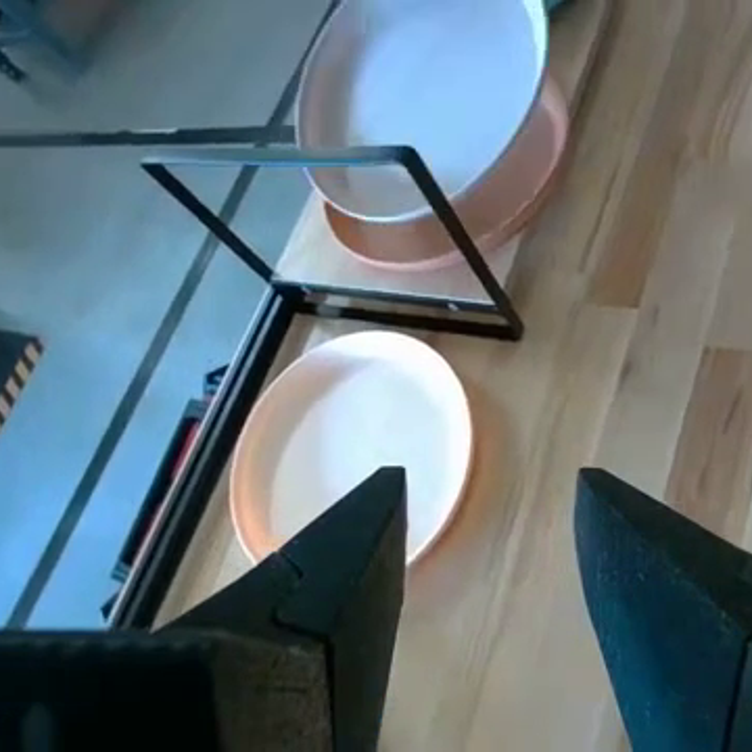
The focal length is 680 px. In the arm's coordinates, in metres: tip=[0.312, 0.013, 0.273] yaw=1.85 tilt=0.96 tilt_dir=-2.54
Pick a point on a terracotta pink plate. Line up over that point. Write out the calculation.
Terracotta pink plate: pixel (360, 410)
Going straight down, the gripper lands at: (702, 687)
Error right in the picture ≈ -0.200 m
Error up in the picture ≈ 0.197 m
Picture right, in the arm's axes = (cos(yaw), sin(yaw)) = (cos(1.85), sin(1.85)) = (-0.276, 0.961)
Picture up, in the arm's axes = (-sin(yaw), cos(yaw)) = (-0.961, -0.276)
Move = error right * picture right + error up * picture up = -0.200 * (-0.276, 0.961) + 0.197 * (-0.961, -0.276) = (-0.134, -0.247) m
Goal = tip + move = (0.312, 0.013) + (-0.134, -0.247) = (0.178, -0.234) m
Length of the move = sqrt((-0.134)^2 + (-0.247)^2) = 0.281 m
Lined up before the move (within 0.02 m)? 0.281 >= 0.02, so no
